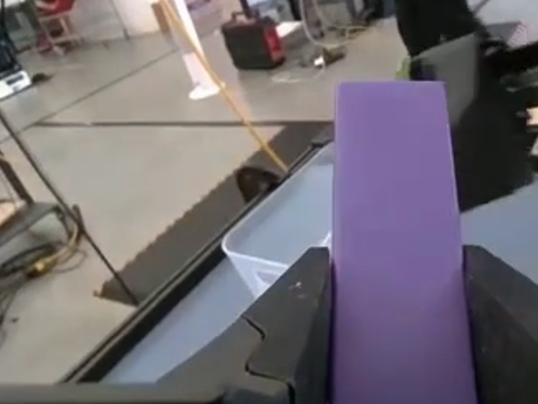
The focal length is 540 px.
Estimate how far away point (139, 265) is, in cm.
225.1
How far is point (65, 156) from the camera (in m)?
3.790
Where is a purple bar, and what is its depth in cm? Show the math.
Pixel: (401, 358)
Edge pixels: (333, 268), (461, 268)
Size in pixels = 461 - 333 = 128 px
Actual size: about 2.4 cm
Depth = focal length * actual size / size in pixels = 540 * 2.4 / 128 = 10.1 cm
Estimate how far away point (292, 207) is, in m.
0.521
